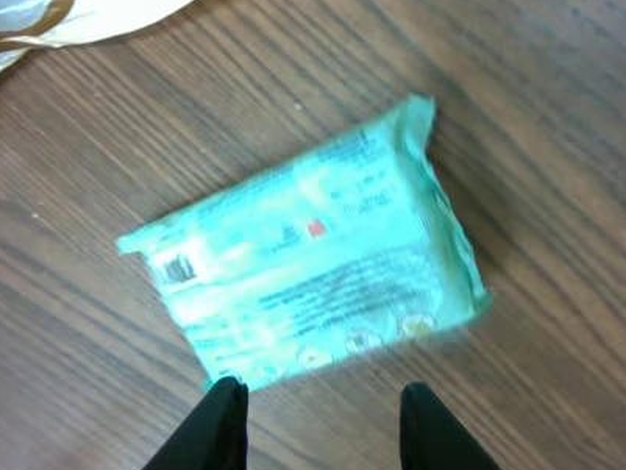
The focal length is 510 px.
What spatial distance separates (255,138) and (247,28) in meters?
0.038

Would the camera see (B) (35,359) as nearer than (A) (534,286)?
No

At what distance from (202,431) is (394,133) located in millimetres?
104

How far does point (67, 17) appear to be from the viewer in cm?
16.5

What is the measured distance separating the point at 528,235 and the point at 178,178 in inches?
5.20

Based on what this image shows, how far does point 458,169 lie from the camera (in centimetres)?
17.2

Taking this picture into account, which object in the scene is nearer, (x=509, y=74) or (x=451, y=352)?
(x=509, y=74)

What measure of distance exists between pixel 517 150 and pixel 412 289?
0.060 metres

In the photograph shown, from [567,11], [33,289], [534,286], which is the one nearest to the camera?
[567,11]

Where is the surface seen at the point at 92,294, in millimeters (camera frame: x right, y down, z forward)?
(-97, 26, 229)

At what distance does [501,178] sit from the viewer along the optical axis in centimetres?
16.9

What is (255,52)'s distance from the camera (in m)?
0.178

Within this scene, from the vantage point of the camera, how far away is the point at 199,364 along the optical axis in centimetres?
22.6

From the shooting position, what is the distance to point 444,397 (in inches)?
7.86

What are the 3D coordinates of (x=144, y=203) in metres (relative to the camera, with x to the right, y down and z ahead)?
(-0.068, -0.013, 0.208)

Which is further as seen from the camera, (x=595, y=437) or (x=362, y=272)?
(x=595, y=437)

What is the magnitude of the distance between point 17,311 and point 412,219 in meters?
0.198

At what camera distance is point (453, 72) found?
0.162 metres

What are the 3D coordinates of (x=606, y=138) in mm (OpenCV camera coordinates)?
(94, -31, 156)

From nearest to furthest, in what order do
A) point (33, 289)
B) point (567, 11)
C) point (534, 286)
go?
point (567, 11) → point (534, 286) → point (33, 289)

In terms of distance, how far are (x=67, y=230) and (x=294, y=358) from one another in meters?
0.120

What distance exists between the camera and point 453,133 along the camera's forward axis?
168mm

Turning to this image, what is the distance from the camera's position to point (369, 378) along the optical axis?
20.6 cm
